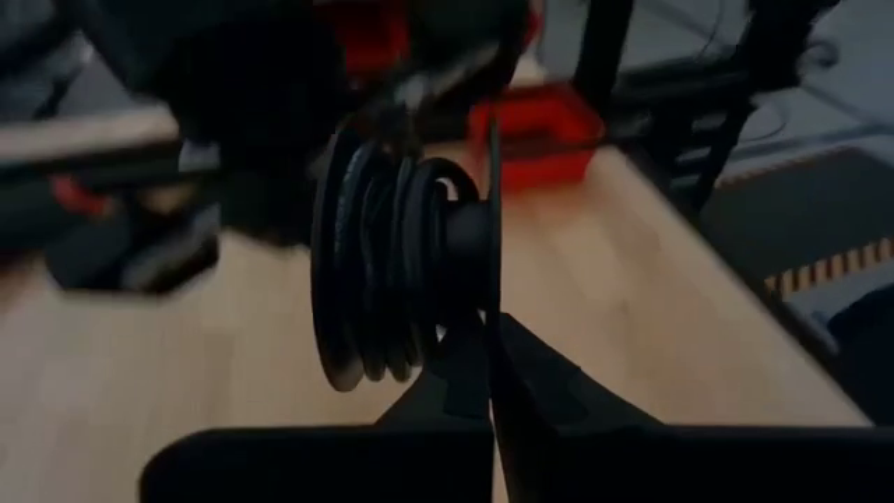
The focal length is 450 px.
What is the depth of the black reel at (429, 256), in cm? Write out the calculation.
Actual span ≈ 4.3 cm
Edges: (312, 256), (499, 256)
Span in the image = 499 − 312 = 187 px
Depth = focal length × actual span / span in the image = 450 × 4.3 / 187 = 10.3 cm
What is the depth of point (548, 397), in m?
0.07
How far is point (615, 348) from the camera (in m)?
0.31
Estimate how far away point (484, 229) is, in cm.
11.2
